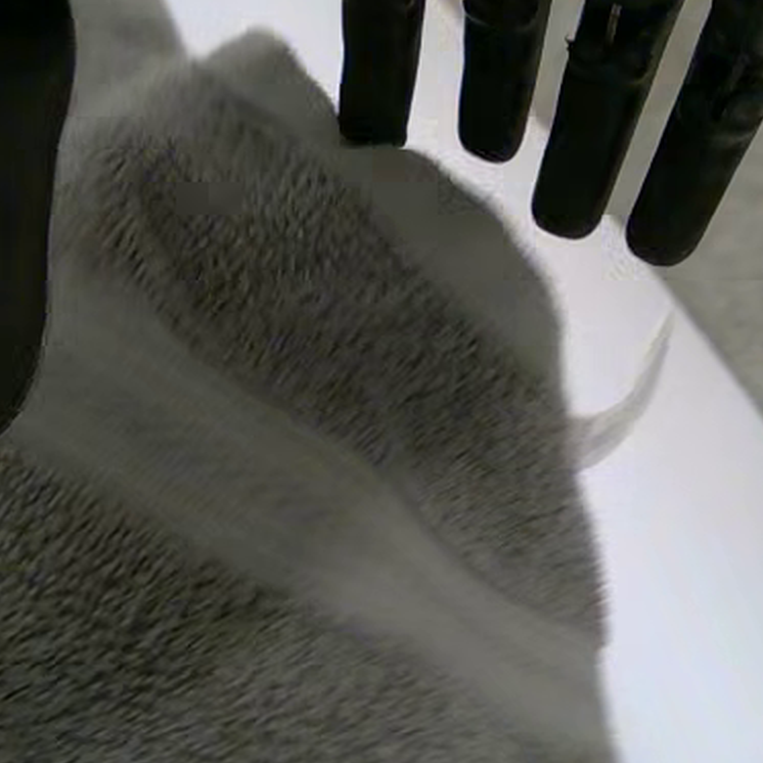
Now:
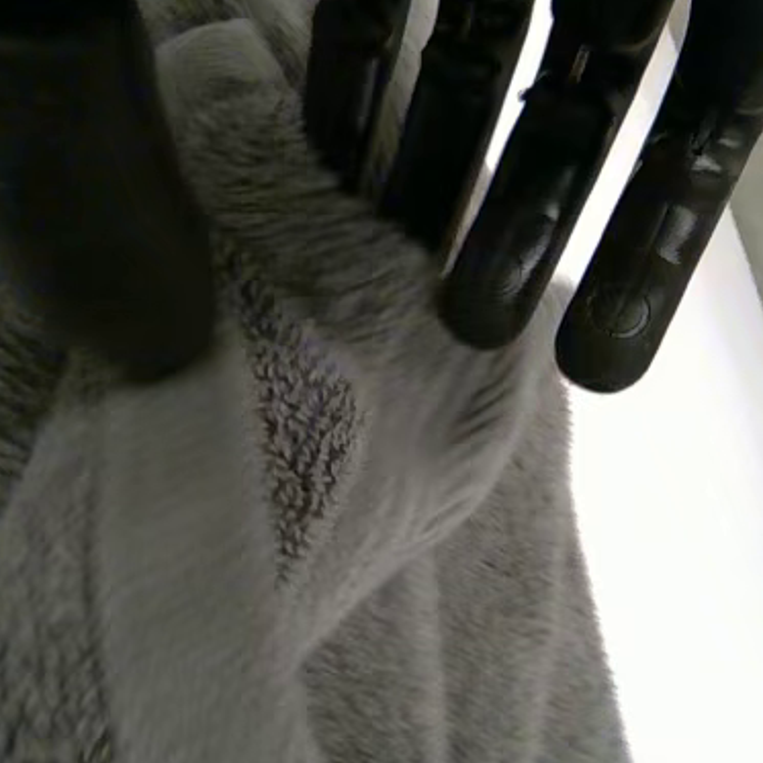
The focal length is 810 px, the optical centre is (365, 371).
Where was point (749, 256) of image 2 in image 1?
[657, 269]
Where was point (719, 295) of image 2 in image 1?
[625, 326]
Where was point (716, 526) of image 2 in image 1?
[681, 588]
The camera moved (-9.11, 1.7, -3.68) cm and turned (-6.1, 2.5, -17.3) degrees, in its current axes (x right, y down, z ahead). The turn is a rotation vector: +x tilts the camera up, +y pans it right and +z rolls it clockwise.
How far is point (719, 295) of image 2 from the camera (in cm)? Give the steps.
In image 1: (625, 326)
Lens distortion: small
With the camera's turn undone = (625, 326) rotated by (6.1, -2.5, 17.3) degrees = (603, 315)
Parallax in x = 603 - 719 = -116 px
Pixels from centre = 603 - 365 = 238 px
Depth = (focal length * move right - pixels from centre * move ahead) / parallax = (810 * (-9.11) - 238 * (-3.68)) / (-116) = (-7379.1 - (-875.84)) / (-116) = -6503.26 / (-116) = 56.1 cm
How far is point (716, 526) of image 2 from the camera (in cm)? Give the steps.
In image 1: (681, 588)
Lens distortion: small
With the camera's turn undone = (681, 588) rotated by (6.1, -2.5, 17.3) degrees = (571, 571)
Parallax in x = 571 - 716 = -145 px
Pixels from centre = 571 - 365 = 206 px
Depth = (focal length * move right - pixels from centre * move ahead) / parallax = (810 * (-9.11) - 206 * (-3.68)) / (-145) = (-7379.1 - (-758.08)) / (-145) = -6621.02 / (-145) = 45.7 cm
